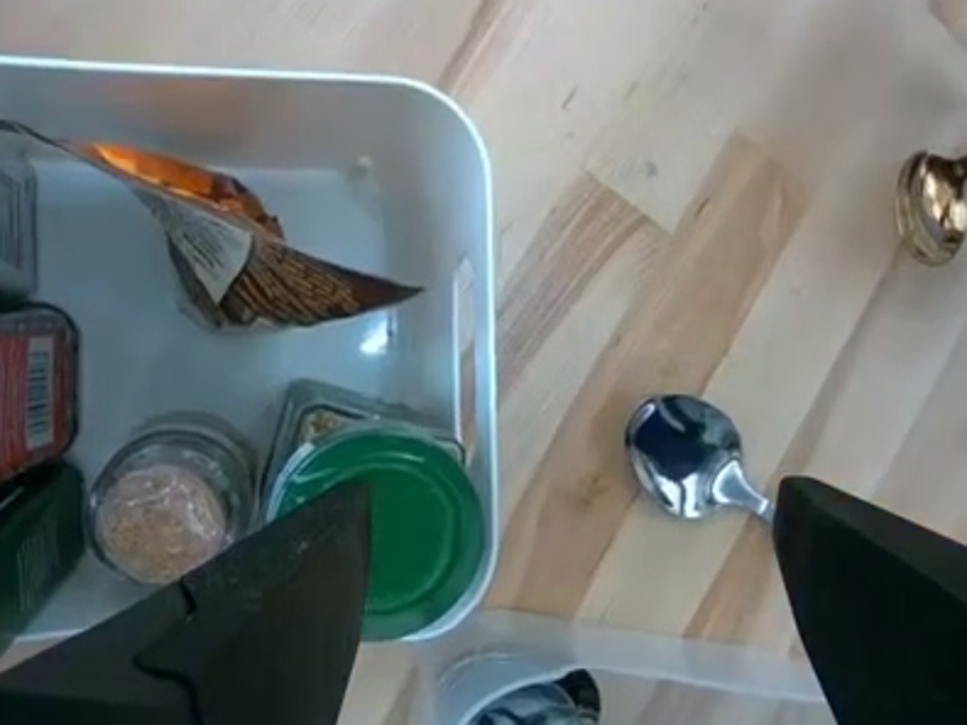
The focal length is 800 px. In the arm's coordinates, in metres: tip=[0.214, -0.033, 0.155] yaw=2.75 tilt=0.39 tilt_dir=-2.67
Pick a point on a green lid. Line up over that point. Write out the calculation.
Green lid: at (429, 522)
Going straight down, the gripper lands at: (413, 408)
Offset right in the picture ≈ -0.011 m, after correcting for the viewing angle (in raw pixels, the point is right of the landing spot)
Offset up in the picture ≈ -0.014 m
Picture right, in the arm's axes = (cos(yaw), sin(yaw)) = (cos(2.75), sin(2.75)) = (-0.924, 0.382)
Picture up, in the arm's axes = (-sin(yaw), cos(yaw)) = (-0.382, -0.924)
Move = offset right × picture right + offset up × picture up = -0.011 × (-0.924, 0.382) + (-0.014) × (-0.382, -0.924) = (0.016, 0.009) m
New position = tip + move = (0.214, -0.033) + (0.016, 0.009) = (0.230, -0.024) m
Distance to move = √(0.016² + 0.009²) = 0.018 m
Lined up before the move (within 0.02 m)? 0.018 < 0.02, so yes
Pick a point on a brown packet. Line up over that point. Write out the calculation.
Brown packet: at (255, 280)
Going straight down, the gripper lands at: (413, 408)
Offset right in the picture ≈ -0.047 m
Offset up in the picture ≈ 0.037 m
Picture right, in the arm's axes = (cos(yaw), sin(yaw)) = (cos(2.75), sin(2.75)) = (-0.924, 0.382)
Picture up, in the arm's axes = (-sin(yaw), cos(yaw)) = (-0.382, -0.924)
Move = offset right × picture right + offset up × picture up = -0.047 × (-0.924, 0.382) + 0.037 × (-0.382, -0.924) = (0.029, -0.052) m
New position = tip + move = (0.214, -0.033) + (0.029, -0.052) = (0.243, -0.085) m
Distance to move = √(0.029² + (-0.052)²) = 0.060 m
Lined up before the move (within 0.02 m)? 0.060 ≥ 0.02, so no
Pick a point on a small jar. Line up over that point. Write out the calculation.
Small jar: at (172, 503)
Going straight down, the gripper lands at: (413, 408)
Offset right in the picture ≈ -0.068 m
Offset up in the picture ≈ -0.018 m
Picture right, in the arm's axes = (cos(yaw), sin(yaw)) = (cos(2.75), sin(2.75)) = (-0.924, 0.382)
Picture up, in the arm's axes = (-sin(yaw), cos(yaw)) = (-0.382, -0.924)
Move = offset right × picture right + offset up × picture up = -0.068 × (-0.924, 0.382) + (-0.018) × (-0.382, -0.924) = (0.070, -0.009) m
New position = tip + move = (0.214, -0.033) + (0.070, -0.009) = (0.284, -0.042) m
Distance to move = √(0.070² + (-0.009)²) = 0.071 m
Lined up before the move (within 0.02 m)? 0.071 ≥ 0.02, so no
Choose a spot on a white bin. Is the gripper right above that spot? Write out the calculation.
White bin: at (358, 153)
Going straight down, the gripper lands at: (413, 408)
Offset right in the picture ≈ -0.018 m
Offset up in the picture ≈ 0.080 m
Picture right, in the arm's axes = (cos(yaw), sin(yaw)) = (cos(2.75), sin(2.75)) = (-0.924, 0.382)
Picture up, in the arm's axes = (-sin(yaw), cos(yaw)) = (-0.382, -0.924)
Move = offset right × picture right + offset up × picture up = -0.018 × (-0.924, 0.382) + 0.080 × (-0.382, -0.924) = (-0.014, -0.081) m
New position = tip + move = (0.214, -0.033) + (-0.014, -0.081) = (0.200, -0.114) m
Distance to move = √((-0.014)² + (-0.081)²) = 0.082 m
Lined up (within 0.02 m)? 0.082 ≥ 0.02, so no
